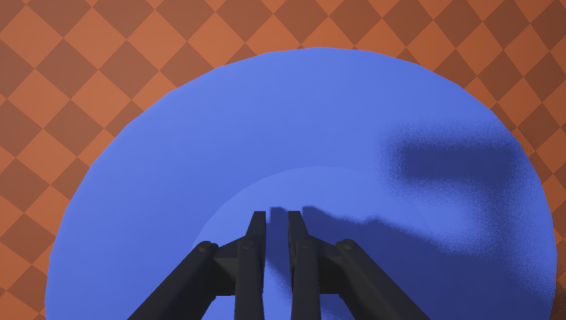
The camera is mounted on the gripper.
Please estimate the fingertips' distance from pixel (502, 41). [inches] -> 6.0 inches
Give the lateral move that would center the gripper on pixel (312, 183). [inches] -> 0.7 inches right
Please state the horizontal and vertical adjustment that aligns the gripper's axis with the plate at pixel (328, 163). [inches] -> 1.0 inches right and 1.0 inches up
In 3D, how far are the fingertips from pixel (37, 140), in inches? -> 4.7 inches
wrist view, fingers at pixel (312, 183), up or down? -> up
How far forward until the jaws are level with the plate, in inches? -> 0.7 inches
